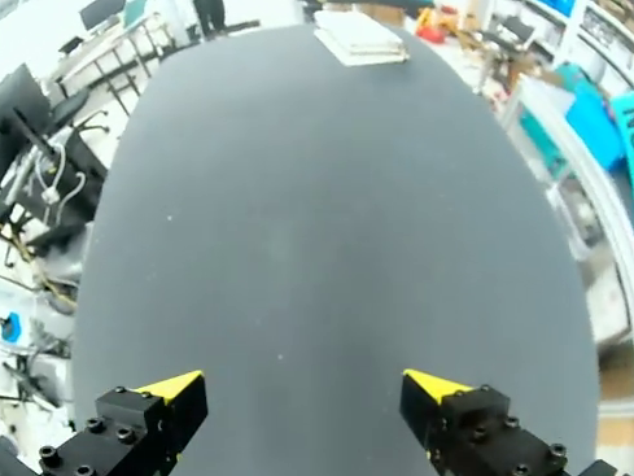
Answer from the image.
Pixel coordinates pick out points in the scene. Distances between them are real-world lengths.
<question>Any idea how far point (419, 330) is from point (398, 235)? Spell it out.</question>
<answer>One hundred one millimetres.</answer>
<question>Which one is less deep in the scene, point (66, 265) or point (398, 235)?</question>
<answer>Point (398, 235).</answer>
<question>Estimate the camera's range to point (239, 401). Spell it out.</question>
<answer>Two hundred seven millimetres.</answer>
